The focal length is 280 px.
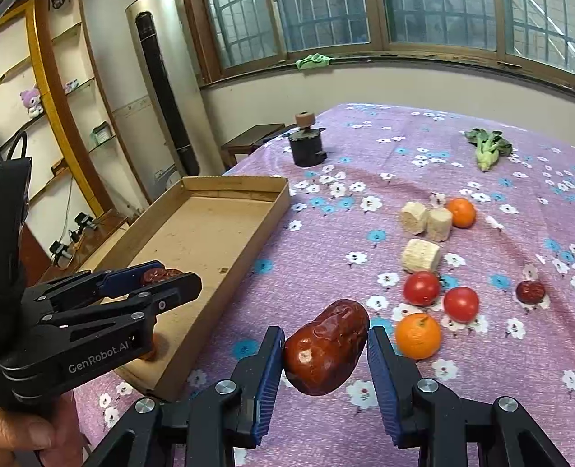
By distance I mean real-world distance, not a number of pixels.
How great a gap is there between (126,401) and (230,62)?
7.593 ft

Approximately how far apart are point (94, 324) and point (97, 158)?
208.8 cm

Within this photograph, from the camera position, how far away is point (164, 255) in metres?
0.349

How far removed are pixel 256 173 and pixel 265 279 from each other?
23.9 centimetres

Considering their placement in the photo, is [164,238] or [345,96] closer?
[164,238]

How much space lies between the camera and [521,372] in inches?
5.33

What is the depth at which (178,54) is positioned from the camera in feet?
5.018

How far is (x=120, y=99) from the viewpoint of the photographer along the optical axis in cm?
161.1

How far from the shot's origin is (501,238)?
230mm

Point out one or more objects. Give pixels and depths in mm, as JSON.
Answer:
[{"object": "tomatoes", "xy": [461, 304], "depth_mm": 182}, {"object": "wrinkled date", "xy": [325, 349], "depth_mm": 101}]

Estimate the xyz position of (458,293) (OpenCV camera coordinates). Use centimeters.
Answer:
(13.6, 4.6, 18.8)

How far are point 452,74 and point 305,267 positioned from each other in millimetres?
1247

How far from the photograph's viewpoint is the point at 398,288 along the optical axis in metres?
0.236

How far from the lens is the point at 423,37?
3.456 ft

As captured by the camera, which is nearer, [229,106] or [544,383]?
[544,383]

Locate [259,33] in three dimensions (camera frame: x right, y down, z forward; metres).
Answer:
(-0.253, -1.455, 1.628)

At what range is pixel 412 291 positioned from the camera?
0.209 meters

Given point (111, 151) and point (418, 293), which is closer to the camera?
point (418, 293)
